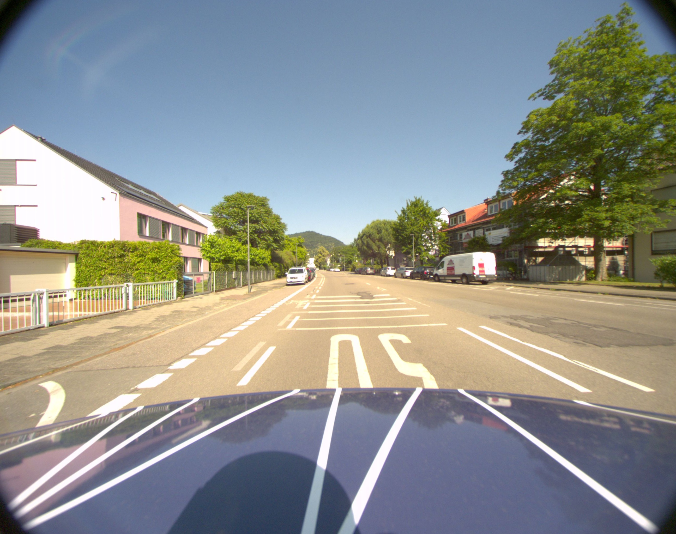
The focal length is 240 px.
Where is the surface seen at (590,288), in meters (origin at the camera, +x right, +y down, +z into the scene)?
(14.58, 1.10, 13.80)

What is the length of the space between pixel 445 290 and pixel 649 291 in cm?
942

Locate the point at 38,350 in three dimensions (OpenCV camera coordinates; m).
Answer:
(-6.64, 1.79, 5.25)

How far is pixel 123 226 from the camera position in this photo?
52.0ft

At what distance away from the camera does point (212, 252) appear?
1621cm

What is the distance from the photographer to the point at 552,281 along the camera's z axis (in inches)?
681

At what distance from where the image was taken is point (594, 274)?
17708 mm

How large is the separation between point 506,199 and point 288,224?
2695 centimetres

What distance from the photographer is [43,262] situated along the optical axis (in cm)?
1059

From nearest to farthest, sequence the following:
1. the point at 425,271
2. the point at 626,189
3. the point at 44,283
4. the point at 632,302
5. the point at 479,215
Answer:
the point at 632,302, the point at 44,283, the point at 626,189, the point at 425,271, the point at 479,215

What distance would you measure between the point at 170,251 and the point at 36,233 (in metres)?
10.2

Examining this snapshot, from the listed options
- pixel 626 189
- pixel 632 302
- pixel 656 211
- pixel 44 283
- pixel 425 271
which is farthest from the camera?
pixel 425 271

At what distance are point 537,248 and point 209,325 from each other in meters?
30.4

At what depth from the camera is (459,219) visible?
1409 inches

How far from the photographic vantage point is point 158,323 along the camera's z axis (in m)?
7.79

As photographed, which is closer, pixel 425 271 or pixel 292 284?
pixel 292 284

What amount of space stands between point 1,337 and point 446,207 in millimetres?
52321

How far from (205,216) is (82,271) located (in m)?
20.7

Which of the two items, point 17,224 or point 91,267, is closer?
point 91,267

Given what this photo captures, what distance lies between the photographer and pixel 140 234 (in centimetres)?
1770

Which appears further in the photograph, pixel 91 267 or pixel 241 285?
pixel 241 285

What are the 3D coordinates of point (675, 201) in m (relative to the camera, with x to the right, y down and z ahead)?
(21.49, -4.36, 15.17)

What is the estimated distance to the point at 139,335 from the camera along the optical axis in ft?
21.3
